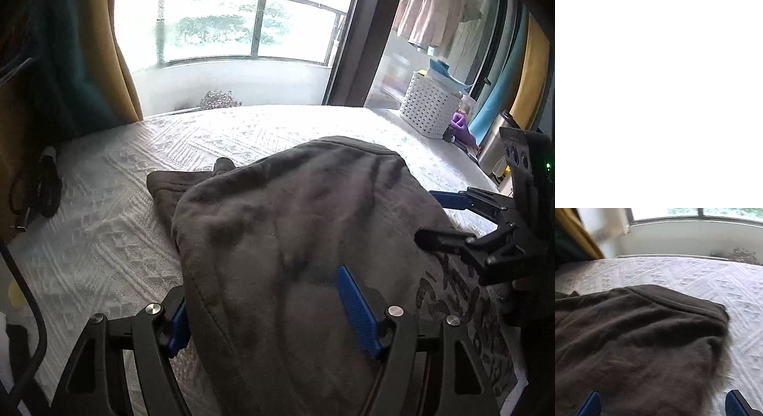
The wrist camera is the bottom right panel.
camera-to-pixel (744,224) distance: 1.275 metres
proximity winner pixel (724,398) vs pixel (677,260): Pixel (724,398)
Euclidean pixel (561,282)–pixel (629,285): 0.162 metres
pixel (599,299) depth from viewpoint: 0.185 metres
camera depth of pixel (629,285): 0.240 metres
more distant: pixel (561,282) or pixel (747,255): Pixel (747,255)
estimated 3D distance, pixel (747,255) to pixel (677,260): 1.293 metres
